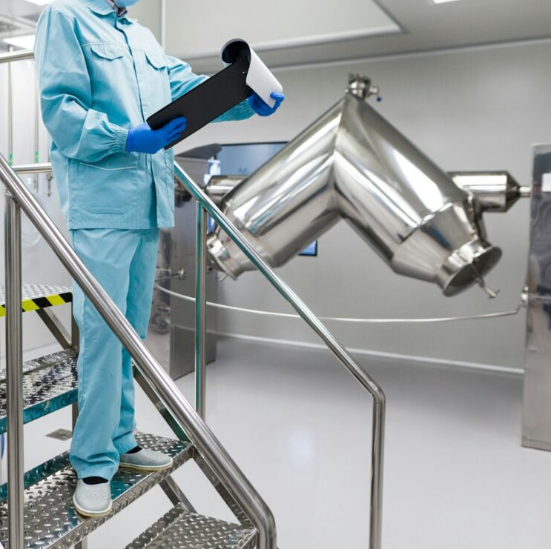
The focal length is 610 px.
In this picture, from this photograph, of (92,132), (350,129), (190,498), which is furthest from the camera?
(350,129)

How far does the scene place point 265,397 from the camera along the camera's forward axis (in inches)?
158

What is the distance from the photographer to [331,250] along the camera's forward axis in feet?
16.8

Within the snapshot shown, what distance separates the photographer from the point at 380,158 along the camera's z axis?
3.32 meters

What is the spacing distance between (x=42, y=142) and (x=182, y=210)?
4.63 ft

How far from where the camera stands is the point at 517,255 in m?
4.56

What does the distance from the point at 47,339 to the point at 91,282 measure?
4069 millimetres

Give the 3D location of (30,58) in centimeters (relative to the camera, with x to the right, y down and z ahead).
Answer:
(-79, -70, 187)

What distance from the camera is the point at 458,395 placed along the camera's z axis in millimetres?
4161

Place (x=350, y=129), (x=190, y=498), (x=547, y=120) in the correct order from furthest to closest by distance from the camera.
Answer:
(x=547, y=120) > (x=350, y=129) > (x=190, y=498)

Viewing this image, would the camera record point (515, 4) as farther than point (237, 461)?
Yes

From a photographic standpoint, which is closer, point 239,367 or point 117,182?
point 117,182

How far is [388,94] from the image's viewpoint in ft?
15.8

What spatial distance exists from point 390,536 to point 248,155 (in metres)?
3.68

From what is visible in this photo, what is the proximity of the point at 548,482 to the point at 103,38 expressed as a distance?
2.79 meters

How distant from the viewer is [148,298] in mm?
1564

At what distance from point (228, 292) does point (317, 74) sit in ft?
6.81

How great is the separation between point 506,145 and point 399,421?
2237 mm

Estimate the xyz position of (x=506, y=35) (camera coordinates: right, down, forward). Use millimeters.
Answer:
(1623, -1679, 4246)

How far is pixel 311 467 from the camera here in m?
3.02

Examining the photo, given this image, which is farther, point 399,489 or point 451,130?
point 451,130

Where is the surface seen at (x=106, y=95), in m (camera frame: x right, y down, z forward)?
(-0.40, -0.42, 1.39)

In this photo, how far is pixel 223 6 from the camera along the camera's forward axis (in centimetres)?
488
